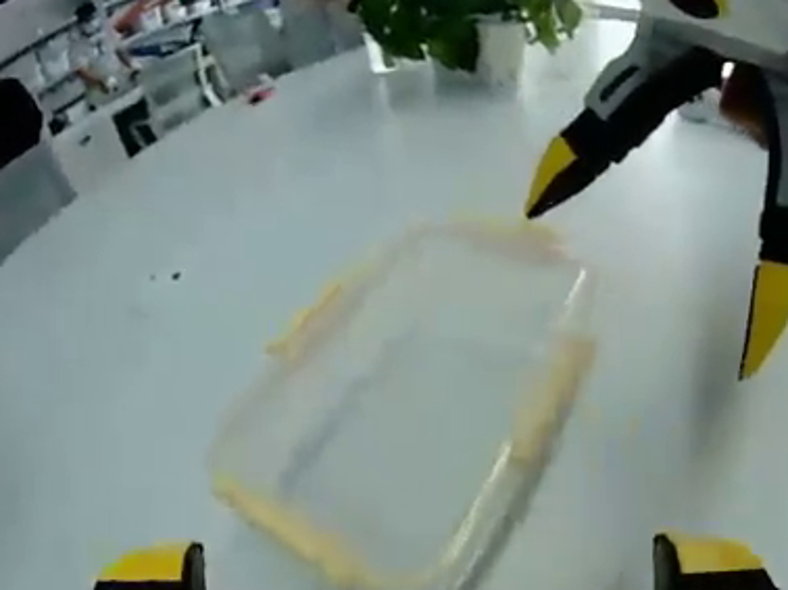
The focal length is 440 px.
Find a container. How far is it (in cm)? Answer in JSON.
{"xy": [392, 436], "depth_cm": 22.7}
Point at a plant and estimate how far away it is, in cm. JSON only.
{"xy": [422, 3], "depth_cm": 50.8}
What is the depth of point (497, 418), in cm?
22.8
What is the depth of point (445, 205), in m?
0.376
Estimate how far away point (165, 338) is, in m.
0.304
